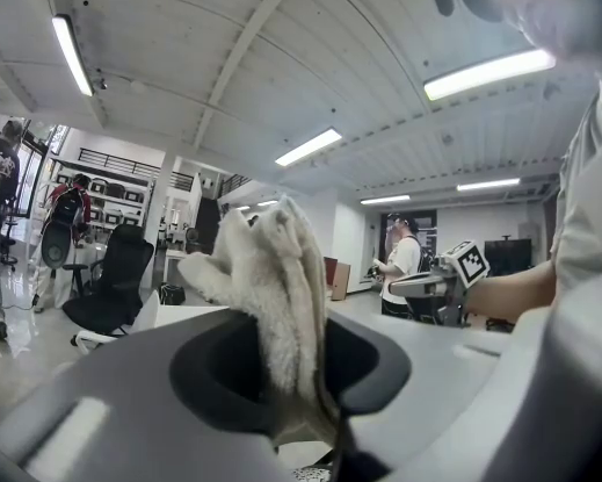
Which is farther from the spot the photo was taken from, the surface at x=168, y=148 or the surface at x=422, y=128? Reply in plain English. Farther: the surface at x=168, y=148
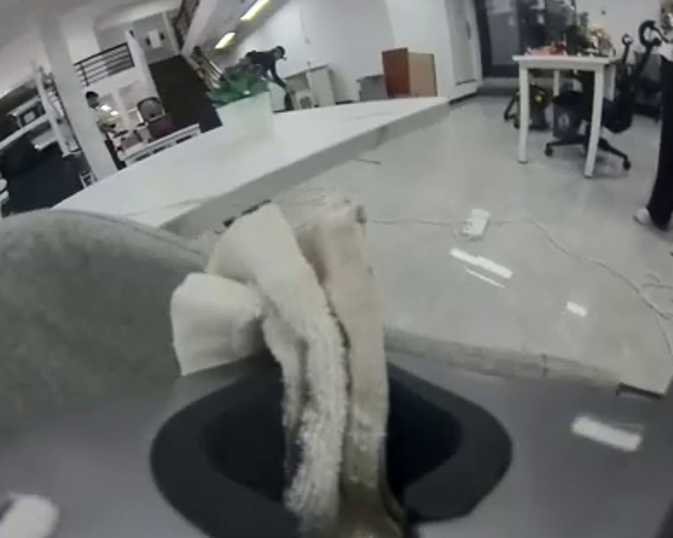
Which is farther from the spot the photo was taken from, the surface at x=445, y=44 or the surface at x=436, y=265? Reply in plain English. Farther: the surface at x=445, y=44
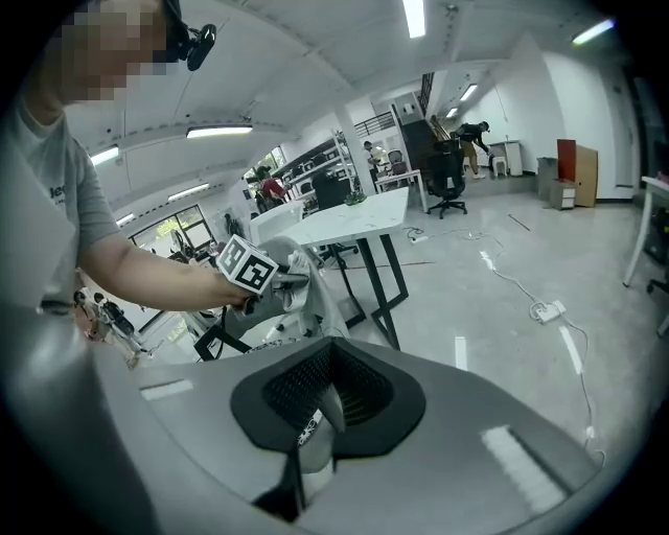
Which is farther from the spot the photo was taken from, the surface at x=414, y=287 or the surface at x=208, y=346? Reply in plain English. Farther: the surface at x=414, y=287
